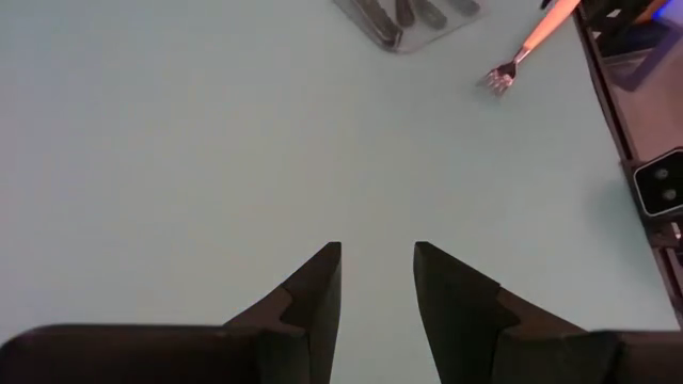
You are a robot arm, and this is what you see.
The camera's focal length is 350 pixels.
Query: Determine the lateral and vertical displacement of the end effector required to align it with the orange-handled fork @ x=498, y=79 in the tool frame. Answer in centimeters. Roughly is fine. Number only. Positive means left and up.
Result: (-15, 5)
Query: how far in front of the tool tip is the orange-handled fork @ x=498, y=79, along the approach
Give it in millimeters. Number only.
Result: 273
